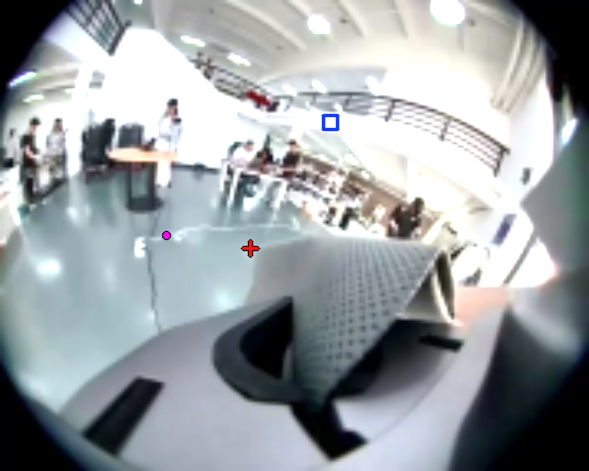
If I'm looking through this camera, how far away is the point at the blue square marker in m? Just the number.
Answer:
3.32
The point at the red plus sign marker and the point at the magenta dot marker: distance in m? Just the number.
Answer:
1.07
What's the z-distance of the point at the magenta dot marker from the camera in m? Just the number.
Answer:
1.29
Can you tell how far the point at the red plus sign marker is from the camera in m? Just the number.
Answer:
1.85
